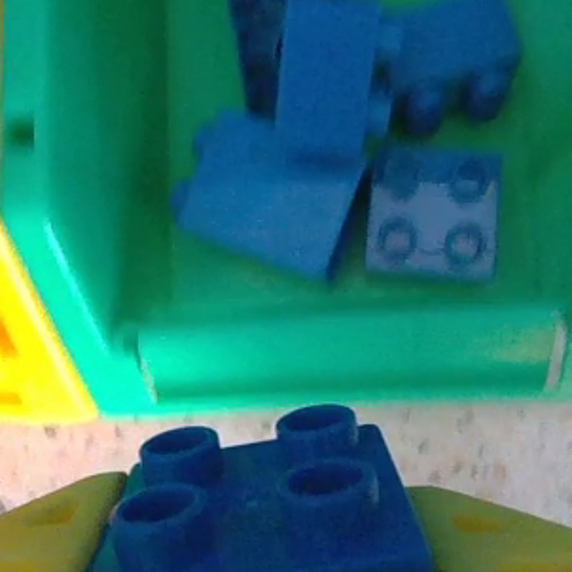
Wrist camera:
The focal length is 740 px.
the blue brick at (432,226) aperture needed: 3.0 cm
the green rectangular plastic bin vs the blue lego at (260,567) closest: the blue lego
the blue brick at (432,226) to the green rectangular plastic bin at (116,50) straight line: 8.7 cm
